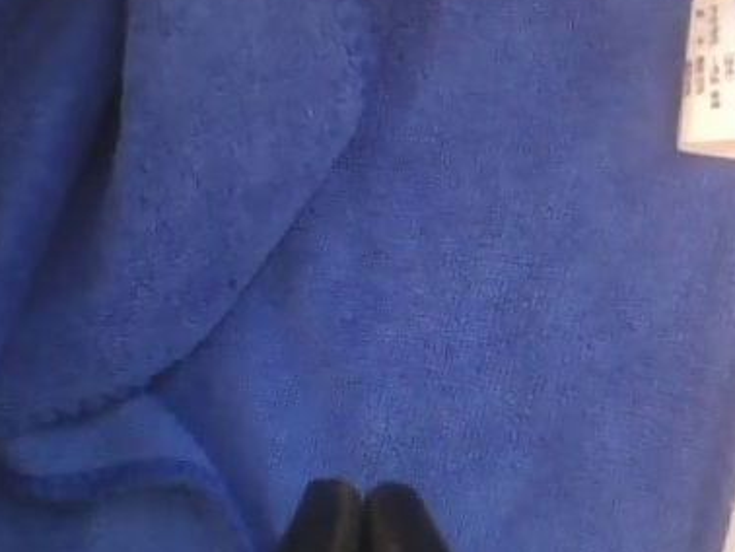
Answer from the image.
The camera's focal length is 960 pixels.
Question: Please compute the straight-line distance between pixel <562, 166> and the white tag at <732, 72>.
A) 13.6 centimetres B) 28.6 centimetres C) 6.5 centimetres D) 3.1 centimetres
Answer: D

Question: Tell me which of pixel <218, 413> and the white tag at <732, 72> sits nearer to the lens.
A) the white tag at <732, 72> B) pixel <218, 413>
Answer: A

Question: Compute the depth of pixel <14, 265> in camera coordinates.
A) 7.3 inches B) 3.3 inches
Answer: A

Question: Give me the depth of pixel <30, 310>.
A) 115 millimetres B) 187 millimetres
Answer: B

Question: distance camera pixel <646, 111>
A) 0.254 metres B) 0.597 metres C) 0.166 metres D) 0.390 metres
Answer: C

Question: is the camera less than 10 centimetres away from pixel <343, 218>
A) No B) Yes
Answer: A

